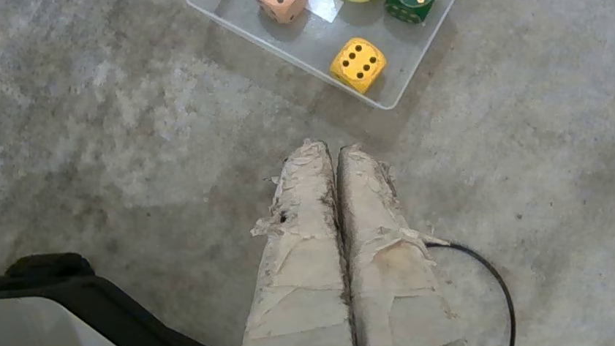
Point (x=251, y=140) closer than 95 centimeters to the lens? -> Yes.
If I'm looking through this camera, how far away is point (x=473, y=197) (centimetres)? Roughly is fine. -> ~60 centimeters.
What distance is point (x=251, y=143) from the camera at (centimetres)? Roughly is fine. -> ~60 centimeters.
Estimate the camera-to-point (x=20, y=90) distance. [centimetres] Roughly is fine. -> ~61 centimeters.
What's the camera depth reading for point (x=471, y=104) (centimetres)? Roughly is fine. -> ~60 centimeters.
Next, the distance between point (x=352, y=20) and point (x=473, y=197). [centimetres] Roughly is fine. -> ~27 centimeters.
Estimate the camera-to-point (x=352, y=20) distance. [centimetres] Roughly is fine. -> ~60 centimeters.
